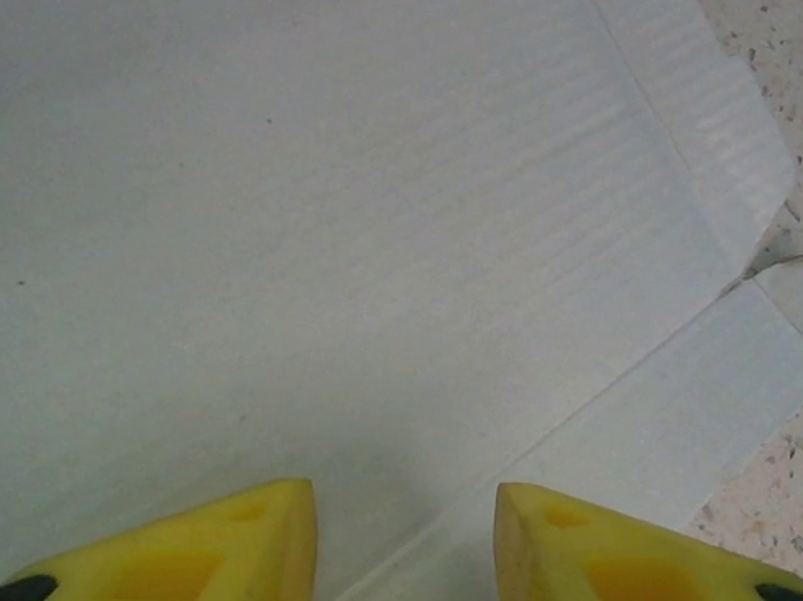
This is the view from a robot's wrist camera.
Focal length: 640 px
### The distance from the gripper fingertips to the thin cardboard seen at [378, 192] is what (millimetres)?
53 millimeters

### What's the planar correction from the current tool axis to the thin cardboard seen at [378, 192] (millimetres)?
left by 5 millimeters, then up by 36 millimeters

